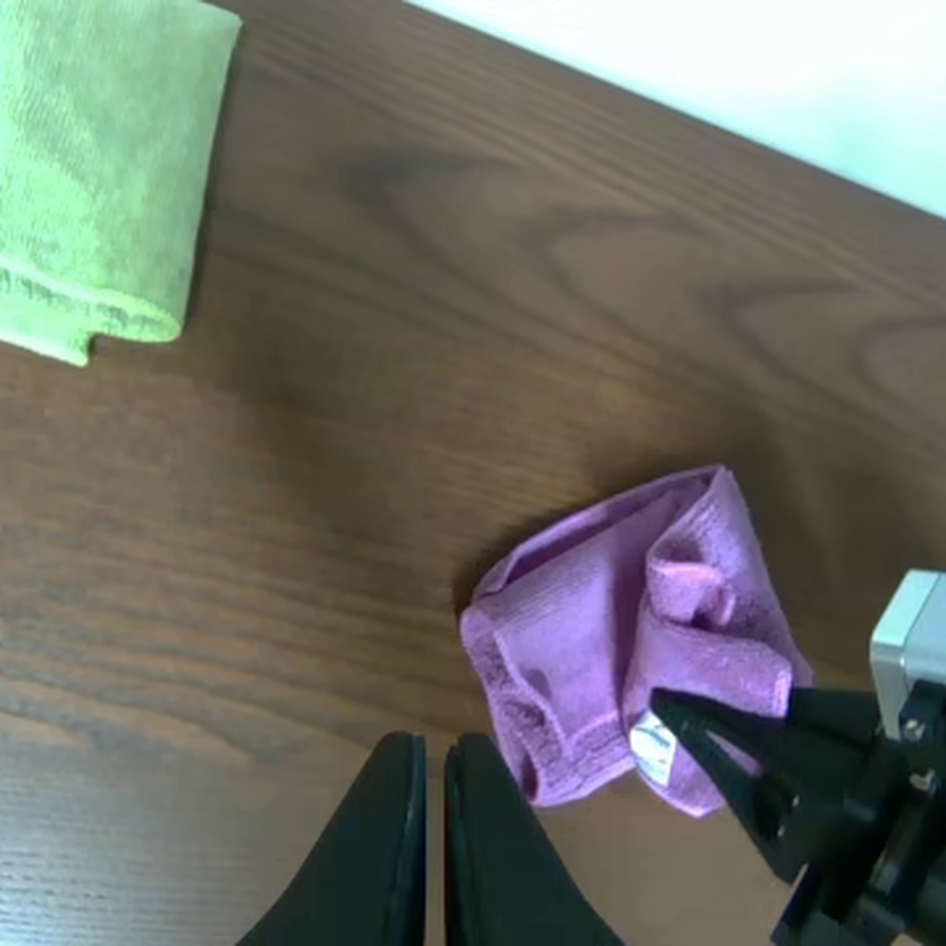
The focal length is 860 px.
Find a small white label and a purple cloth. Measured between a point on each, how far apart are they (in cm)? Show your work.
Small white label: at (653, 739), depth ≈ 34.5 cm
Purple cloth: at (624, 608), depth ≈ 37.6 cm
Gap across the image ≈ 4.9 cm
Depth gap = 37.6 − 34.5 = 3.1 cm
Distance = √(gap across the image² + depth gap²) = √(4.9² + 3.1²) = 5.8 cm
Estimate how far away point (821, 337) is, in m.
0.470
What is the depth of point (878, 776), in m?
0.270
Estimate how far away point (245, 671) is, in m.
0.337
